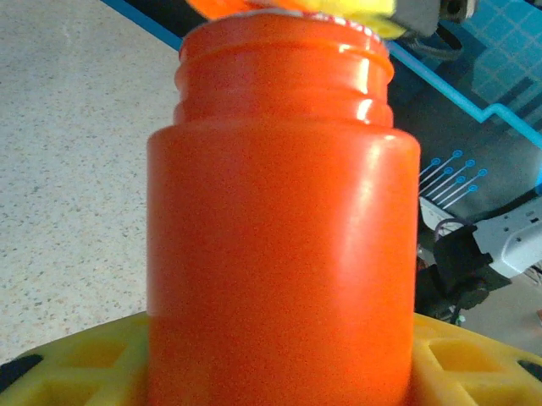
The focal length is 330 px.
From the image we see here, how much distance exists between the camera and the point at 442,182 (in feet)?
2.372

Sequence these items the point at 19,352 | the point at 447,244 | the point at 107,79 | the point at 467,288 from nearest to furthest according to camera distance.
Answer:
the point at 19,352, the point at 467,288, the point at 447,244, the point at 107,79

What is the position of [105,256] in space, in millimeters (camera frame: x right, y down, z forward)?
(-164, 54, 324)

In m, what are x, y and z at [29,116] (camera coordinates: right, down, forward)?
(-0.277, -0.099, 0.373)

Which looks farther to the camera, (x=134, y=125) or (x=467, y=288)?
(x=134, y=125)

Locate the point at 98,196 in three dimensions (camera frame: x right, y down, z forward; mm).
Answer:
(-188, -6, 358)

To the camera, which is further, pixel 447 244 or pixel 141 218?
pixel 447 244

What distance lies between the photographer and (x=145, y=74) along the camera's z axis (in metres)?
0.523

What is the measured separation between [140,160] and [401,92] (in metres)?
0.489

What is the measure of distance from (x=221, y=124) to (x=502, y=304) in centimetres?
77.4

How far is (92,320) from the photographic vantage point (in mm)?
286

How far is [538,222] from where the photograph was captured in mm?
371

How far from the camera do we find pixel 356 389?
48 millimetres

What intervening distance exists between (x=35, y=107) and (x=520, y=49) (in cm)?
72.0

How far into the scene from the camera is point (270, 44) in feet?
0.153

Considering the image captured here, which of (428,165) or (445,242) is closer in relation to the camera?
(445,242)

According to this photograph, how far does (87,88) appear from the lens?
44.3cm

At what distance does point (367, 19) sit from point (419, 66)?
0.554 m

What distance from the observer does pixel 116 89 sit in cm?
47.0

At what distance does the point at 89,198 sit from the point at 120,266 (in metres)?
0.086

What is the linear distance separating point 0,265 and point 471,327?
64.2 cm

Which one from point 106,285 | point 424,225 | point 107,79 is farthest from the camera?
point 424,225

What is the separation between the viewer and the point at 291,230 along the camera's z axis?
0.147 ft
